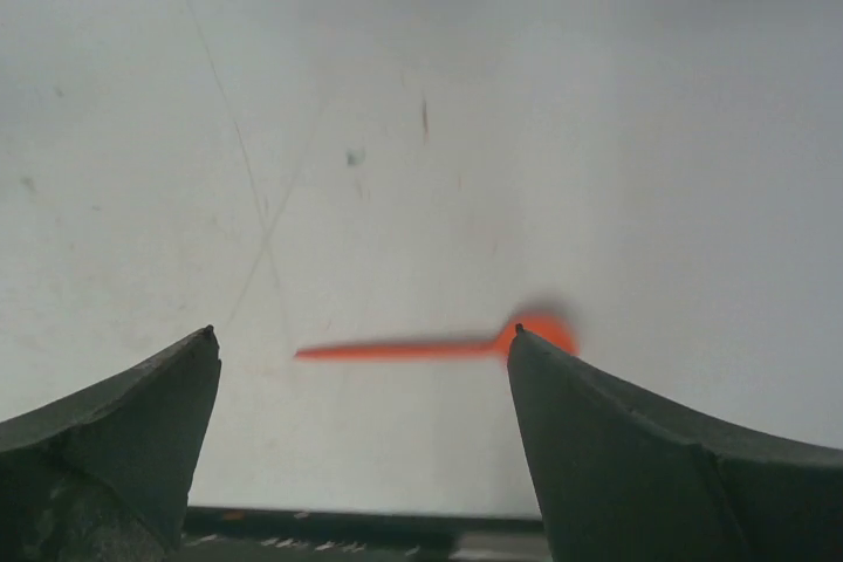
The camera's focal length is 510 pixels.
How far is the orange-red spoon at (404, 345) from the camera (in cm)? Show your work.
Real size ≈ 17.7 cm
Opposite edges: (295, 355), (570, 332)
Size in pixels = √((570 − 295)² + (355 − 332)²) = 276 px
Depth = focal length × real size / size in pixels = 510 × 17.7 / 276 = 32.7 cm
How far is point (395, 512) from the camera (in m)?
0.365
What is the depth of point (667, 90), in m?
0.251
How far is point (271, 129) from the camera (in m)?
0.305
